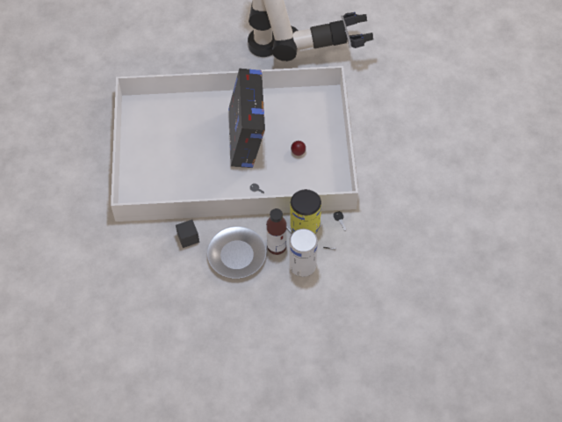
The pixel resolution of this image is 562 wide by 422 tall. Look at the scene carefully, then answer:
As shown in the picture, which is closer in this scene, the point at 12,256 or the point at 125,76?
the point at 12,256

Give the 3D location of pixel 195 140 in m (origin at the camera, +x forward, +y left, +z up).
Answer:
(2.564, 0.223, 0.185)

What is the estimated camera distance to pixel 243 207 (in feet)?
7.933

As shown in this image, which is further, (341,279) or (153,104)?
(153,104)

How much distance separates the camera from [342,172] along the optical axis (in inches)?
98.72

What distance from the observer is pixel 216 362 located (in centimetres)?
224.0

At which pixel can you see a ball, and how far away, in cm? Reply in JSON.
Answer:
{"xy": [298, 148], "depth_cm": 250.5}

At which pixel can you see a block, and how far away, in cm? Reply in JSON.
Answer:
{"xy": [187, 233], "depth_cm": 236.9}

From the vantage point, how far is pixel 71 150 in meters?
2.553

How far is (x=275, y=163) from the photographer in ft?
8.283

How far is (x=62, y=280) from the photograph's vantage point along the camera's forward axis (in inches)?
92.68

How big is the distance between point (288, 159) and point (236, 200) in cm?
21.9

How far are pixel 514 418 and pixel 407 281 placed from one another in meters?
0.400

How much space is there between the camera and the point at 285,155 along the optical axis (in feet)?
8.325

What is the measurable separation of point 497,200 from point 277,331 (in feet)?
2.156

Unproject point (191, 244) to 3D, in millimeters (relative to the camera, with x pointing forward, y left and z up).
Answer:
(2400, 218, -83)

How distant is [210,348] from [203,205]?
1.178 feet

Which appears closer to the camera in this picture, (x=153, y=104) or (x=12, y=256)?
(x=12, y=256)

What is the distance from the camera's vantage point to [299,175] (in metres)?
2.504
